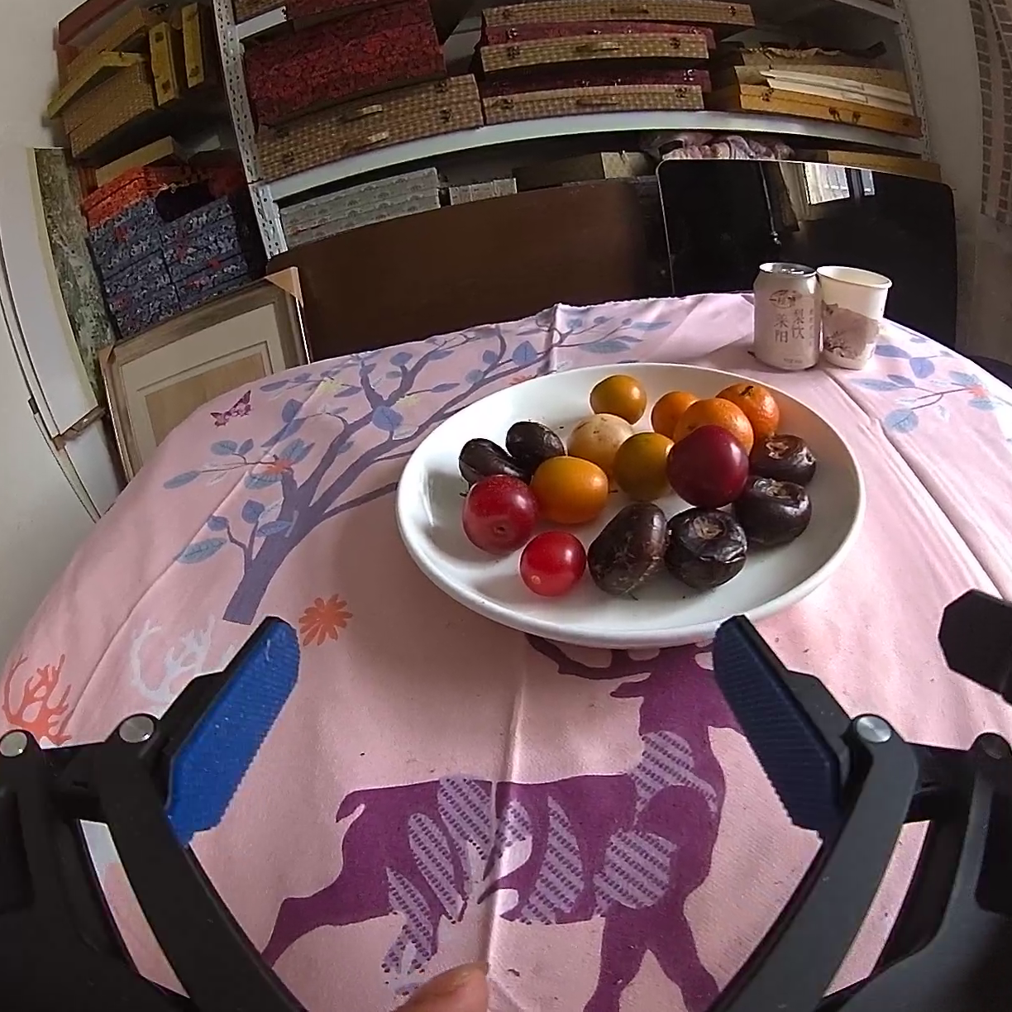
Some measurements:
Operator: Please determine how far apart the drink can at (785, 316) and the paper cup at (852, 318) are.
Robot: 6.5 centimeters
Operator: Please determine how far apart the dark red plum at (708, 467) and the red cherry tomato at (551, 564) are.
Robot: 8.6 centimeters
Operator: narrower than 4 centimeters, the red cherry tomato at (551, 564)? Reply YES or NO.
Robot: YES
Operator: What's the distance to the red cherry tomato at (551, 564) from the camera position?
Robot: 21.6 centimeters
